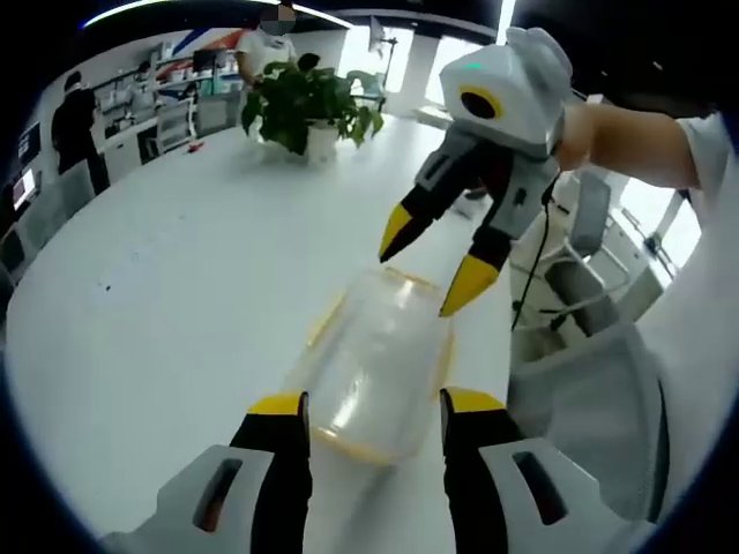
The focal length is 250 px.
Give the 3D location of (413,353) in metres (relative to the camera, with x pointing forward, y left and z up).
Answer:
(0.271, -0.043, -0.087)

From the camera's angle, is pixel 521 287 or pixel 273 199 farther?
pixel 521 287

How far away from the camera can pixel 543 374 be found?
233 mm

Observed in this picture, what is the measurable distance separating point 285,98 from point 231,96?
7.719 ft

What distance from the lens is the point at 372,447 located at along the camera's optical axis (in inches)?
7.46

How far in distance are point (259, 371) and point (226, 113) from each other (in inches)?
107.06

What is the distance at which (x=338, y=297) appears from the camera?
0.308 meters

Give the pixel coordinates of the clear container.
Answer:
(374,364)

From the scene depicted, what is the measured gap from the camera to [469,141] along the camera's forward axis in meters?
0.157

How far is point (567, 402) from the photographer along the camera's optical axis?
18.2 centimetres

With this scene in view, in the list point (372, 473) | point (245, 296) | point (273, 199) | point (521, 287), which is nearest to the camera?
point (372, 473)

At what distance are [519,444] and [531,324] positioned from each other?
1.624 metres

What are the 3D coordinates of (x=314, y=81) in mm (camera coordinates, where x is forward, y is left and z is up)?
(434, 148, 470)

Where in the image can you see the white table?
(162,300)

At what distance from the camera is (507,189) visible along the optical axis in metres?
0.137

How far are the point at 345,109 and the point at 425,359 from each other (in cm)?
58.5

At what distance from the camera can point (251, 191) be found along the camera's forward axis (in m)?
0.451

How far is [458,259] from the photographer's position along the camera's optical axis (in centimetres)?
41.3

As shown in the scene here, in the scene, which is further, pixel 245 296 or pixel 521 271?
pixel 521 271
